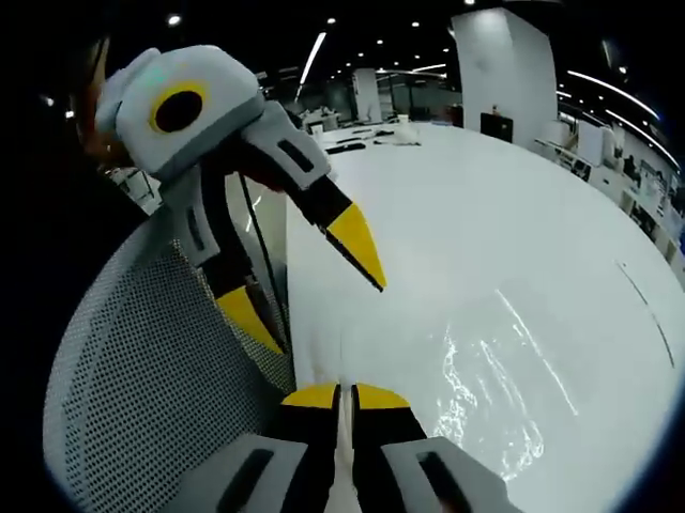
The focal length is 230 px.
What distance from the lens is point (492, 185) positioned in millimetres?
416

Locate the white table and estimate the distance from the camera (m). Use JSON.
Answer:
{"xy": [482, 203], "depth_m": 0.356}

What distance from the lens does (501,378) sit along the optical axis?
14.4 cm

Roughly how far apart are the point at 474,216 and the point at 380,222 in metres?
0.164

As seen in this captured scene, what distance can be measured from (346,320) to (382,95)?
6145mm

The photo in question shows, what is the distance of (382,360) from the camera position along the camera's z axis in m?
0.182

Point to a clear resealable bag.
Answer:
[487, 374]

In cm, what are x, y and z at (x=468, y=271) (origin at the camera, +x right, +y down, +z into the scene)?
(14.8, -0.2, 24.0)

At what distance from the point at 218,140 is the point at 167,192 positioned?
0.046 m

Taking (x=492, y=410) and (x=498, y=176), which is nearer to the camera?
(x=492, y=410)

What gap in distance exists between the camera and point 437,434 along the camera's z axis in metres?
0.126

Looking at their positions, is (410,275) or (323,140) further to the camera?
(323,140)

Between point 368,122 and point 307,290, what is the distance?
19.990 feet

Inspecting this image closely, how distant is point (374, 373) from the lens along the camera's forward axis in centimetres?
17.4

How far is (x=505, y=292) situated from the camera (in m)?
0.208

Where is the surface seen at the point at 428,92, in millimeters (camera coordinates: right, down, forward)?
(1956, -4178, 3655)

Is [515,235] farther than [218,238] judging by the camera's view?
Yes

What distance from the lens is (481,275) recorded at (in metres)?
0.233

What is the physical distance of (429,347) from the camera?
0.183 metres
